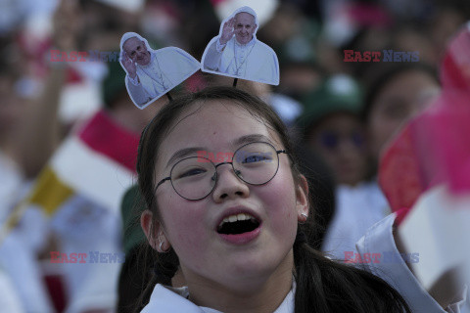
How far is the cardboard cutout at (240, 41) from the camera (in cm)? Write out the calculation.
Opposite edges: (244, 6), (244, 80)
Actual size ≈ 6.9 cm
Size in pixels = 80 - 6 = 74 px
Focal length ≈ 3670 px
Distance from the camera = focal length · actual size / size in pixels = 3670 · 6.9 / 74 = 342.2 cm
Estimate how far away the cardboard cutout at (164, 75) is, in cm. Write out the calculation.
Opposite edges: (133, 103), (195, 58)
Actual size ≈ 7.2 cm
Size in pixels = √((195 - 133)² + (103 - 58)²) = 77 px
Distance from the camera = focal length · actual size / size in pixels = 3670 · 7.2 / 77 = 343.2 cm
